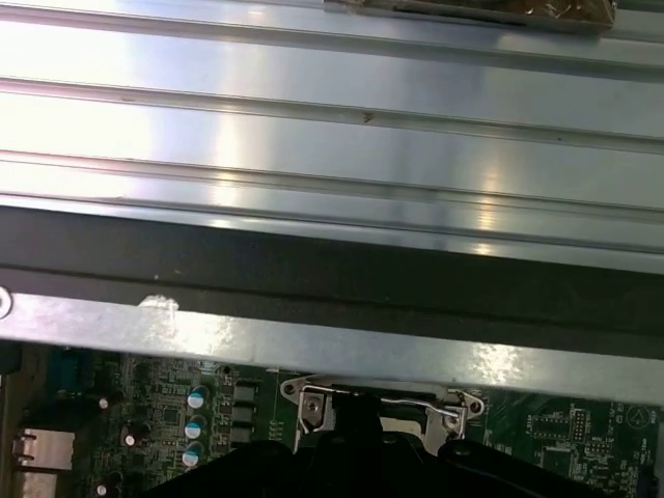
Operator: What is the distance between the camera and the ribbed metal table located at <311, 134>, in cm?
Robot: 23.2 centimeters.
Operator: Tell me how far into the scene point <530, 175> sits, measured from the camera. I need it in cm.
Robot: 23.5 centimeters.
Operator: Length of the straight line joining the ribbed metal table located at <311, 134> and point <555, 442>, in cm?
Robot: 21.0 centimeters.
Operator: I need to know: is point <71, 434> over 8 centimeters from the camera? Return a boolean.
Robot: True
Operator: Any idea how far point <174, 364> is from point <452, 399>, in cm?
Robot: 14.2 centimeters.
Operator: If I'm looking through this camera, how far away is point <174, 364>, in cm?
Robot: 20.8 centimeters.
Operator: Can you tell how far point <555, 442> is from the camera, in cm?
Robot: 21.0 centimeters.
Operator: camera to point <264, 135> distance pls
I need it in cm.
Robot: 23.1 centimeters.
